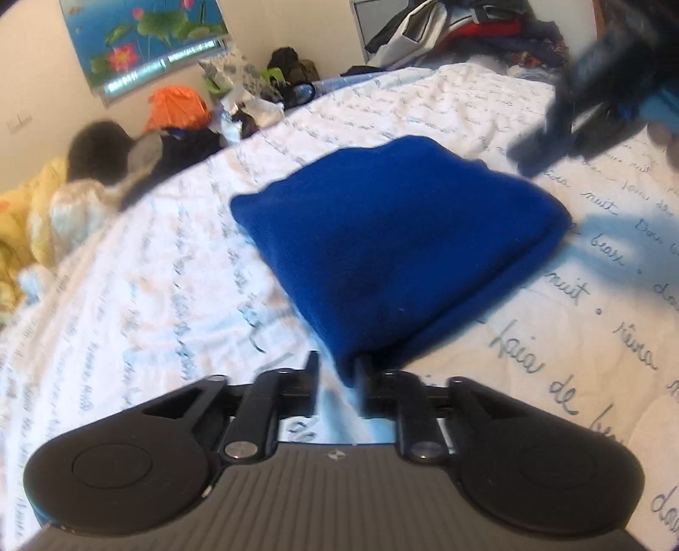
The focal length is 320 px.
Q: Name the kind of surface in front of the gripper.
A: A bed with a printed sheet
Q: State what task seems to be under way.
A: A blue cloth seems to be being folded on a bed.
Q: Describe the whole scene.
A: A folded dark blue cloth lies on a bed covered with a white sheet printed with cursive writing. Black gripper jaws are at the bottom of the view, and another dark, blurry device reaches in from the upper right. Piles of clothes and bags sit at the far edges of the bed, and a picture of pink flowers and green leaves hangs on the wall.
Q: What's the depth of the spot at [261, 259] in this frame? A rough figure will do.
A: 281mm
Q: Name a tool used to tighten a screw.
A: A screwdriver
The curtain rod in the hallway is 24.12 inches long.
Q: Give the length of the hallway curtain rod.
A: The hallway curtain rod is 24.12 inches long.
